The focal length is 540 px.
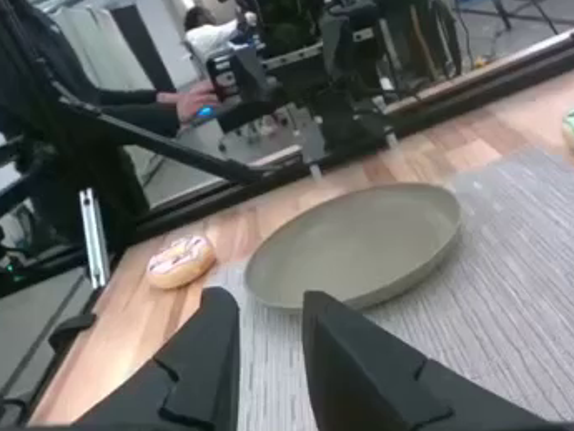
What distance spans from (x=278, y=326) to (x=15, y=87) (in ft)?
1.73

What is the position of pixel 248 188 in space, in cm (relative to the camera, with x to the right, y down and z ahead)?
(-5.8, -3.8, 78.0)

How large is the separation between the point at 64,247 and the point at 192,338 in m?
0.87

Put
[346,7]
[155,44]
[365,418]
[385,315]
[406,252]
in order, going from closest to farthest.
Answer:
[365,418], [385,315], [406,252], [346,7], [155,44]

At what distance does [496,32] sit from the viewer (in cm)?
378.2

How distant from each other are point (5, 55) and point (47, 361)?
16.15 inches

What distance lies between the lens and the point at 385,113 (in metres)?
0.79

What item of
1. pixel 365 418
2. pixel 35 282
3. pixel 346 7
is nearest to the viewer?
pixel 365 418

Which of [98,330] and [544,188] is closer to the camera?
[544,188]

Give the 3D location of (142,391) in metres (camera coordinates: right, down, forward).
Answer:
(-0.018, 0.021, 0.063)

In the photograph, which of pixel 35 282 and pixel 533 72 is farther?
pixel 35 282

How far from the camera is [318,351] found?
0.304 ft

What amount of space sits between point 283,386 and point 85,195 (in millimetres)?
495

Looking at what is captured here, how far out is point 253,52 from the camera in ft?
1.89

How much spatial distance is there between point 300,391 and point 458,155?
1.176 ft

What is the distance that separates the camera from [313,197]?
68.4 centimetres

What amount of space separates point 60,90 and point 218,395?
0.74m

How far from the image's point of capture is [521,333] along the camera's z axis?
350mm

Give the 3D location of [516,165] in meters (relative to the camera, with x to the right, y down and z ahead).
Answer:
(0.217, -0.048, 0.548)

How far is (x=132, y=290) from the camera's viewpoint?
649mm

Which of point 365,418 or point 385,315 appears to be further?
point 385,315

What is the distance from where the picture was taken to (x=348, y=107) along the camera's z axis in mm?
737

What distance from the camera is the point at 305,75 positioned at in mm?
642
